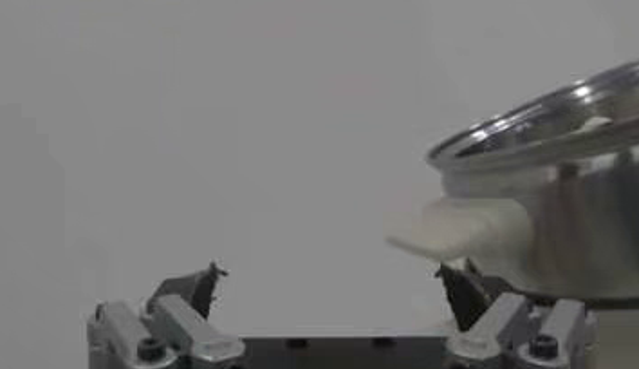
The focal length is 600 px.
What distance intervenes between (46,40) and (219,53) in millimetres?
190

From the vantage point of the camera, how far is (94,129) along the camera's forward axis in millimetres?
646

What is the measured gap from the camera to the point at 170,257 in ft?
2.20

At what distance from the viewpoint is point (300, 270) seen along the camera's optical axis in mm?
684

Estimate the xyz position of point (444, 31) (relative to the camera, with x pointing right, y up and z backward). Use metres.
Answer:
(0.141, 0.173, -0.667)

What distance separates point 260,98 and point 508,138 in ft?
1.03

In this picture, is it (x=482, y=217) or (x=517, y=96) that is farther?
(x=517, y=96)

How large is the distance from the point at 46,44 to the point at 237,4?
21.5 centimetres

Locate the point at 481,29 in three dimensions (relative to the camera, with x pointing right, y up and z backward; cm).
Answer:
(18.3, 17.5, -67.0)

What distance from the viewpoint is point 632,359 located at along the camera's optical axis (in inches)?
9.58

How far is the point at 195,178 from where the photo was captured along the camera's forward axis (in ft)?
2.17

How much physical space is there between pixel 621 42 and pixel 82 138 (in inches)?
24.52

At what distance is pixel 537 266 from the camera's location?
0.26 metres

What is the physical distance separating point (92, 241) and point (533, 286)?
0.52 metres

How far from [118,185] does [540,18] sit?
1.684 feet

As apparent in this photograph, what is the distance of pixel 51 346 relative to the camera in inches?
26.34

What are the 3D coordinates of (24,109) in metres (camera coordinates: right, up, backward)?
(-0.326, 0.082, -0.637)

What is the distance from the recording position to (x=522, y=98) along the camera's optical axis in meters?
0.68

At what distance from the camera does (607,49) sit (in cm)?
68.3
